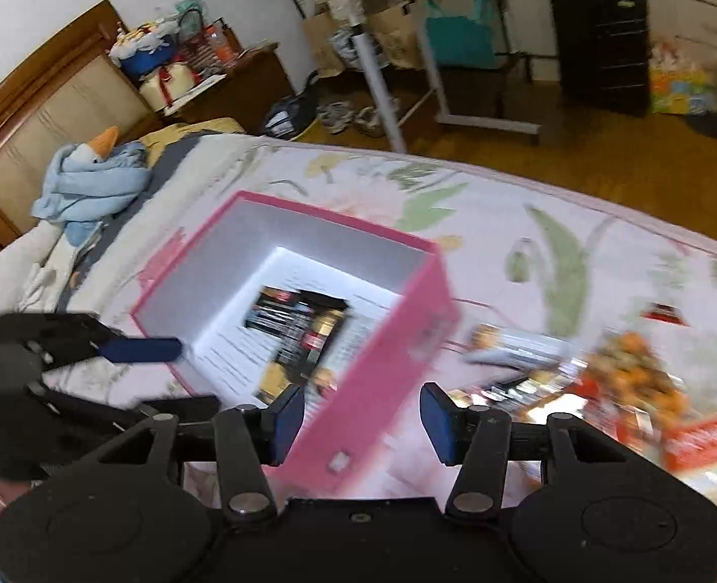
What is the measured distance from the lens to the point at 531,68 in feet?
4.292

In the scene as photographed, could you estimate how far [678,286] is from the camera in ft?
0.918

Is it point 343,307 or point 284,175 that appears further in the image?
point 284,175

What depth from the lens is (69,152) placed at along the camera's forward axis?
80.1 cm

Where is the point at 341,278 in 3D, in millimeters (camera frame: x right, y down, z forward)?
(-20, -15, 442)

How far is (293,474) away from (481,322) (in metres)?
0.216

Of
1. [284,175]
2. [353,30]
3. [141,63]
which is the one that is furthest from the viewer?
[141,63]

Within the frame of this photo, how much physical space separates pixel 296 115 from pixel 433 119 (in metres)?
0.508

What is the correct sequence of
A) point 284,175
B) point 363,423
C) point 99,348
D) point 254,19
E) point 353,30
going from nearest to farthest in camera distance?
point 99,348, point 363,423, point 284,175, point 353,30, point 254,19

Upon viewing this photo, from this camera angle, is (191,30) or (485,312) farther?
(191,30)

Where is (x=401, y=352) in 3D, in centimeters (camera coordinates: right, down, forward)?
(3.3, 4.6, 28.9)

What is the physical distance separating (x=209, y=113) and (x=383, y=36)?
0.761 metres

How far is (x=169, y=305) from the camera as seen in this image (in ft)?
1.397

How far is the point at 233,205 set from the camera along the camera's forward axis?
1.476ft

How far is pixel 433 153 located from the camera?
1.227 m

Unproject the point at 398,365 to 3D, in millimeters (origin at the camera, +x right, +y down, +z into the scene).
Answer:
(32, 58, 294)

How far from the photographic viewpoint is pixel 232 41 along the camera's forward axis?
1093 mm

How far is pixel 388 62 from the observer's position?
144.4cm

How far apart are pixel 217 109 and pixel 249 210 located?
0.861 m

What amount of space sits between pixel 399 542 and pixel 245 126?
134.8 cm

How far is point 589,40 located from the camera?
3.004ft

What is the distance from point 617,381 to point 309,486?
0.801ft
